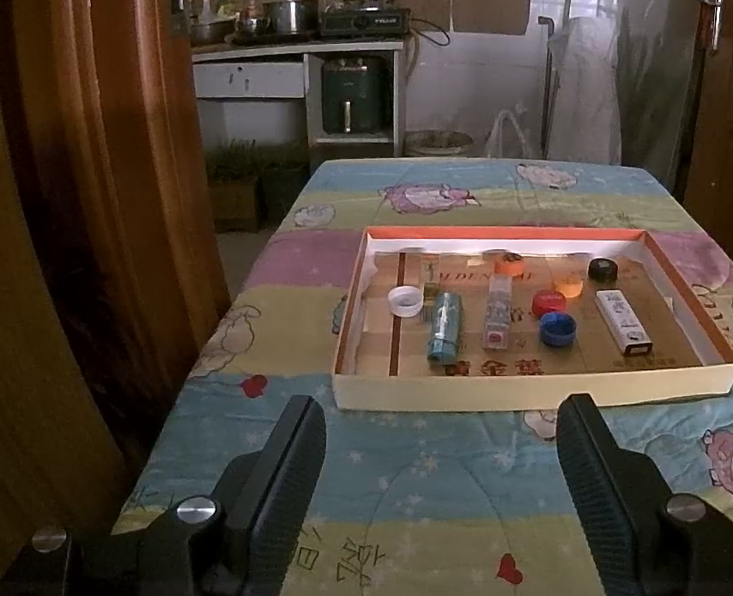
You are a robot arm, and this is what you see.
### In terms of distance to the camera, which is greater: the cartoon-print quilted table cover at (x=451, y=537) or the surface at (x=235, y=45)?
The surface at (x=235, y=45)

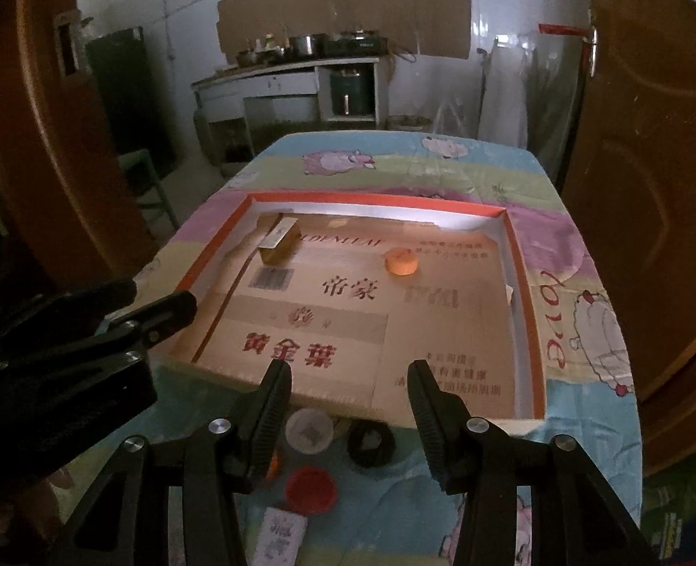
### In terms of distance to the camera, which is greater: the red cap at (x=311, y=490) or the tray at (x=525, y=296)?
The tray

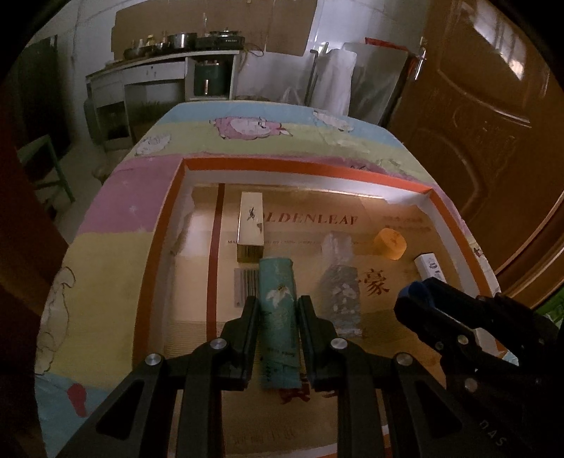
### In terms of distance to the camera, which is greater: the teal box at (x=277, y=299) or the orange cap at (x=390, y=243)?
The orange cap

